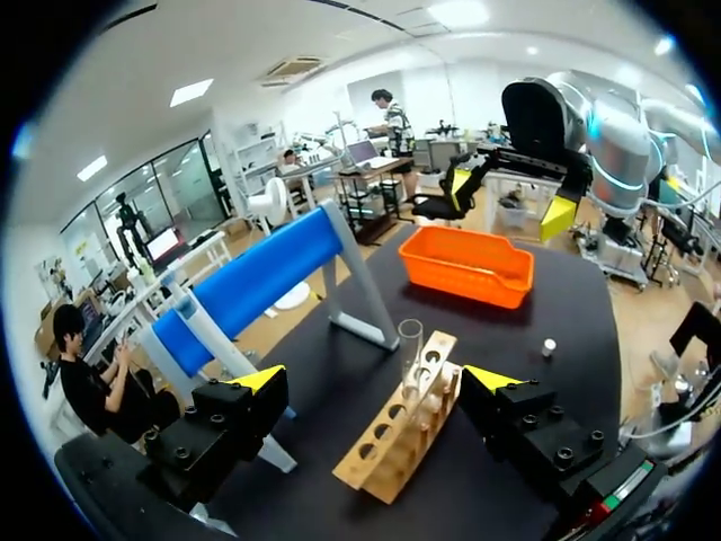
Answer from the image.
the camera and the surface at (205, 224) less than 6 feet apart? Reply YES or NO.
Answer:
NO
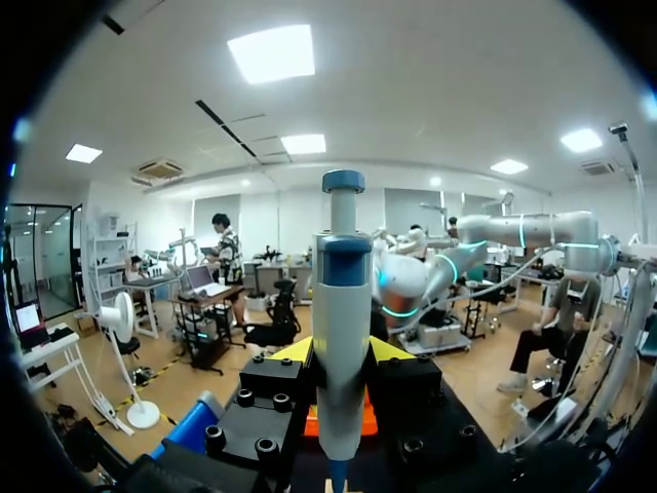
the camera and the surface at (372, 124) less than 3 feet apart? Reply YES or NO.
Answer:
NO
